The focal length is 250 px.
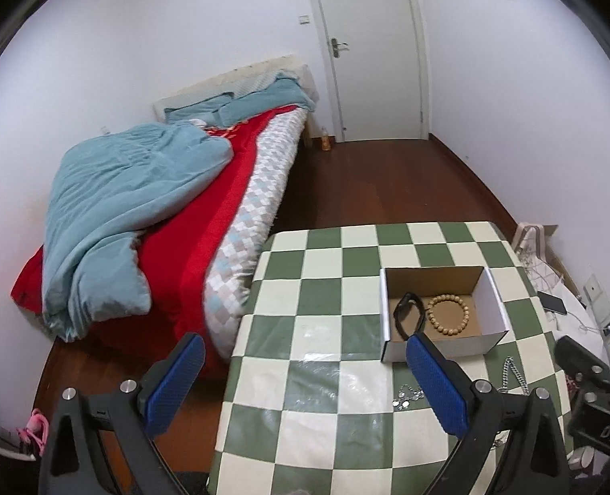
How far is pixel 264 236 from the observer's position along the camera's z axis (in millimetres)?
643

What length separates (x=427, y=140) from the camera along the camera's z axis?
2.107 m

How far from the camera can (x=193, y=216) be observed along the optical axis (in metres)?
0.613

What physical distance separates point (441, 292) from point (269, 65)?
7.302ft

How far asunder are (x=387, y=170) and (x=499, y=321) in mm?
1627

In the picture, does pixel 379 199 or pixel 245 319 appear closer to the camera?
pixel 245 319

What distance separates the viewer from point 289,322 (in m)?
0.393

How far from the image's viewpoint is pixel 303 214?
1424 mm

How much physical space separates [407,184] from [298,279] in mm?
1353

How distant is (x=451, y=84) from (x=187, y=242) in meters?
2.038

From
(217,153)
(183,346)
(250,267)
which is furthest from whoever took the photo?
(217,153)

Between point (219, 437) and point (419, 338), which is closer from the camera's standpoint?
point (419, 338)

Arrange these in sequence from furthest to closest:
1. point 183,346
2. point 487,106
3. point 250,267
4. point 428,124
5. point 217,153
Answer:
point 428,124, point 487,106, point 217,153, point 250,267, point 183,346

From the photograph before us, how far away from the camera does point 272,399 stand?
298mm

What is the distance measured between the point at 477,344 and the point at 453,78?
194.2 cm

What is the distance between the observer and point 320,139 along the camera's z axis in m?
2.228

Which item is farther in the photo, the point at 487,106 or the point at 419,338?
the point at 487,106

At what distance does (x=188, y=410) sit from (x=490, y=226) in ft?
3.684

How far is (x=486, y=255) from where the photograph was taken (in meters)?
0.417

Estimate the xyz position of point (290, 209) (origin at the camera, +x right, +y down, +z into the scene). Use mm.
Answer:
(-88, -229, 1477)

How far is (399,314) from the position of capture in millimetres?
352

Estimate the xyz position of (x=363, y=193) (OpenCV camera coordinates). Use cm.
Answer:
(36.7, -34.1, 149.1)

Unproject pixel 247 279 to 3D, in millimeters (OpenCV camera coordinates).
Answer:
(-124, 69, 521)
